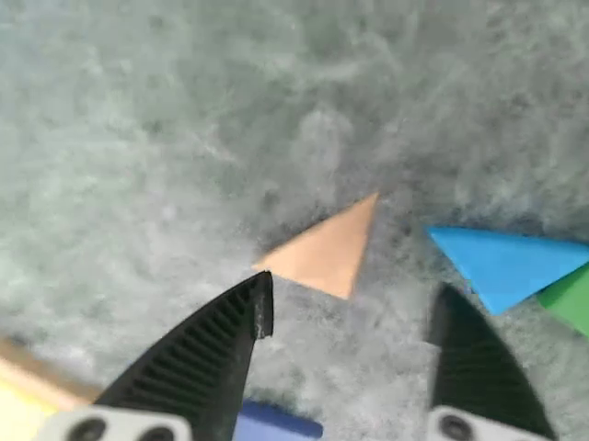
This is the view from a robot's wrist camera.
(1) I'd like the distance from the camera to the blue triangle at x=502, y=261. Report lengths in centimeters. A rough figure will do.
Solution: Maybe 12 cm.
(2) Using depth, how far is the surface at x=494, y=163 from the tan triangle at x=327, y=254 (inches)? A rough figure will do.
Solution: That's roughly 2 in.
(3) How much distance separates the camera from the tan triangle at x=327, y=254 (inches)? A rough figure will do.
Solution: The camera is 5 in from the tan triangle at x=327, y=254.
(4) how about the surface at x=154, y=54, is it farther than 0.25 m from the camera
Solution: No
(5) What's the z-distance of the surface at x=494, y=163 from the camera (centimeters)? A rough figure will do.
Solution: Roughly 12 cm from the viewpoint.
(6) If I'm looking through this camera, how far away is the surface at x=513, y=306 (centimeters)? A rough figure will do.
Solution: It's 13 cm away.
